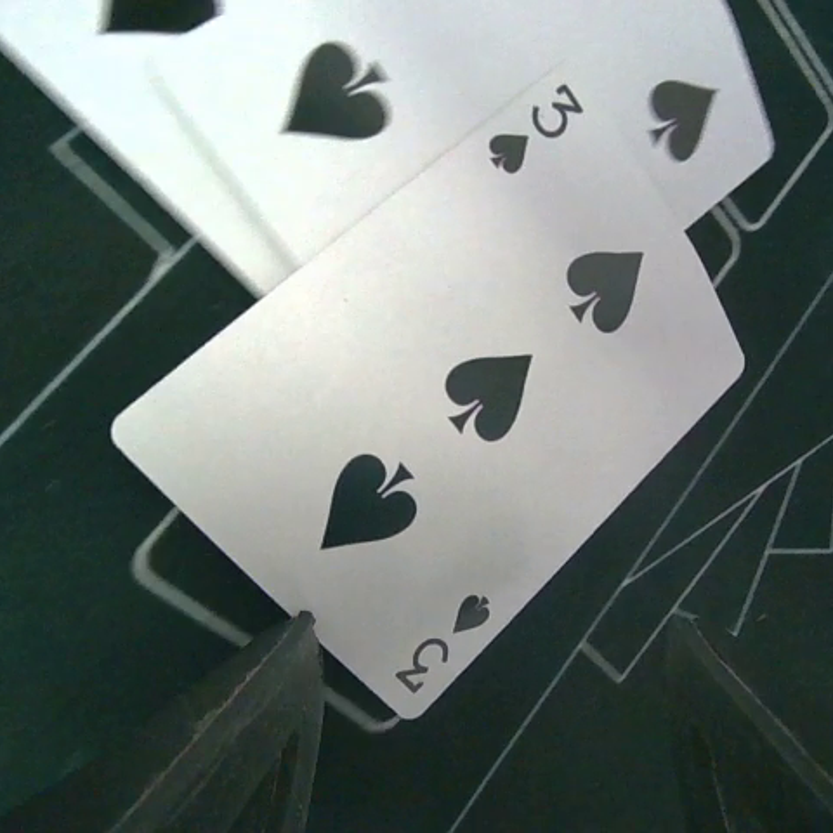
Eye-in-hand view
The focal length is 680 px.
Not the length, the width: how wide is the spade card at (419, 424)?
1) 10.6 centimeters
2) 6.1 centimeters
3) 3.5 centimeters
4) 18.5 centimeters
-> 2
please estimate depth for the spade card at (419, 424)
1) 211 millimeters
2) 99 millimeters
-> 2
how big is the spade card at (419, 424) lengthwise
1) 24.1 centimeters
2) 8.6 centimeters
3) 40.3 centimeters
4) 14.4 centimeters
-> 2
